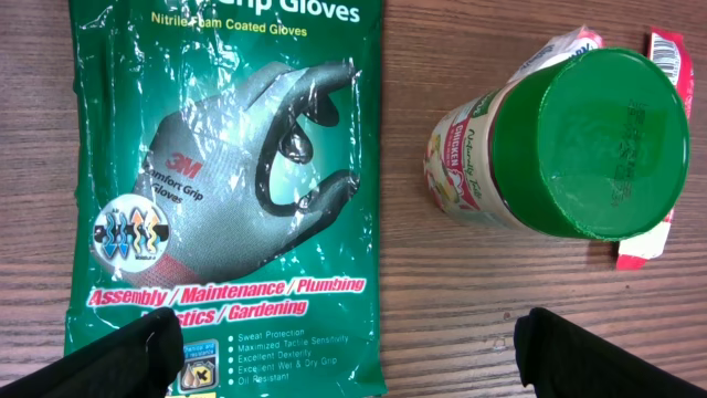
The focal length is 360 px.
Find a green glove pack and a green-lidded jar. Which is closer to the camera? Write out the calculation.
Green glove pack: pixel (227, 87), depth ≈ 15.5 cm
Green-lidded jar: pixel (558, 156), depth ≈ 11.6 cm
Compare the depths: 11.6 < 15.5
Answer: green-lidded jar
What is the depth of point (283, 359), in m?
0.16
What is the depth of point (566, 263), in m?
0.22
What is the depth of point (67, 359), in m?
0.07
